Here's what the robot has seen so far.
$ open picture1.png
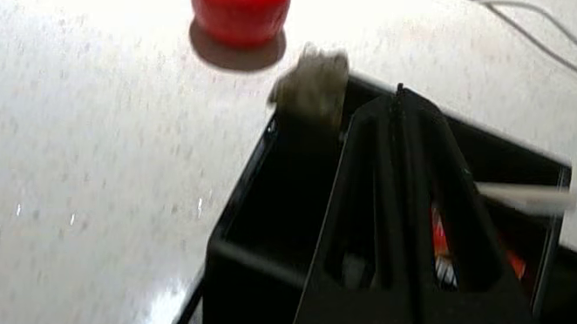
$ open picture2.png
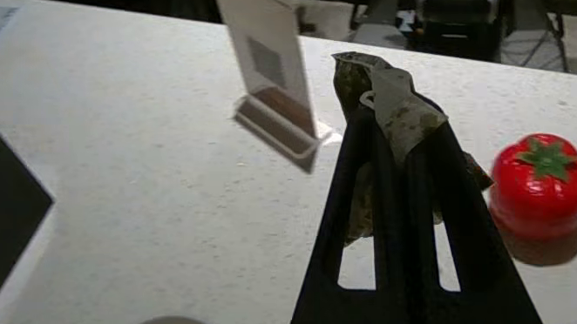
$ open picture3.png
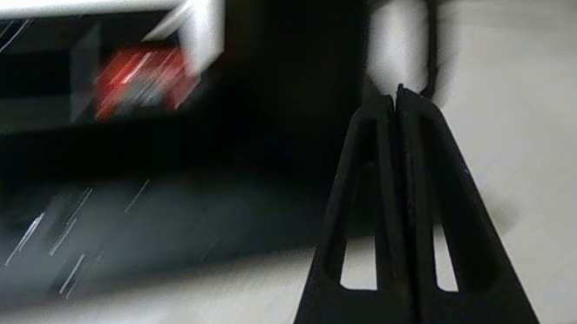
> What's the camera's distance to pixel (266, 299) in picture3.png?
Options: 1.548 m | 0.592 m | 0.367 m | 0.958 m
0.367 m
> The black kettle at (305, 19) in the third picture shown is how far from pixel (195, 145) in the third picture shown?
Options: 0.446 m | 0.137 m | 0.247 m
0.137 m
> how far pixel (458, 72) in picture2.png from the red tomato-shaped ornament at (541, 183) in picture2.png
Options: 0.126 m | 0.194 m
0.194 m
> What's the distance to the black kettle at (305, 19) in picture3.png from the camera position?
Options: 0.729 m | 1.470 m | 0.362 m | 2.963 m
0.362 m
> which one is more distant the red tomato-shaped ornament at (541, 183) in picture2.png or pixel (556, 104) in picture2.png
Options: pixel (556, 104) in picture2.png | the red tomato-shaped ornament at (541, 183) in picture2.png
pixel (556, 104) in picture2.png
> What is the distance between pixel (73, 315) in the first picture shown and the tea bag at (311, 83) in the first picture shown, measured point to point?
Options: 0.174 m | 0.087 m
0.174 m
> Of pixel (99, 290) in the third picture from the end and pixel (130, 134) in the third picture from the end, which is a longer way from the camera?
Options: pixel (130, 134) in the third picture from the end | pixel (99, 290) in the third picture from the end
pixel (130, 134) in the third picture from the end
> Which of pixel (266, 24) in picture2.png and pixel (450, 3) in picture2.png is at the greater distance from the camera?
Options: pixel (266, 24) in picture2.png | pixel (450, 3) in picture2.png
pixel (450, 3) in picture2.png
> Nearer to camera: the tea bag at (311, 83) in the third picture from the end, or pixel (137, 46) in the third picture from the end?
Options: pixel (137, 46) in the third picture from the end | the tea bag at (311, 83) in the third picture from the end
the tea bag at (311, 83) in the third picture from the end
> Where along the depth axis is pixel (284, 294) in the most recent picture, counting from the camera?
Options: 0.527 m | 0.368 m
0.368 m
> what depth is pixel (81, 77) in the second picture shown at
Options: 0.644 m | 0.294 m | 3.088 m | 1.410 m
0.644 m
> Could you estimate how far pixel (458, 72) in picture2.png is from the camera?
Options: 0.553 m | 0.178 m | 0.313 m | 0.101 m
0.553 m
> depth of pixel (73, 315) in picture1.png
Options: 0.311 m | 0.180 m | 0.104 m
0.311 m
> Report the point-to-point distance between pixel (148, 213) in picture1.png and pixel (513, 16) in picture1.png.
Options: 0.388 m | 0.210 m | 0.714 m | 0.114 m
0.388 m
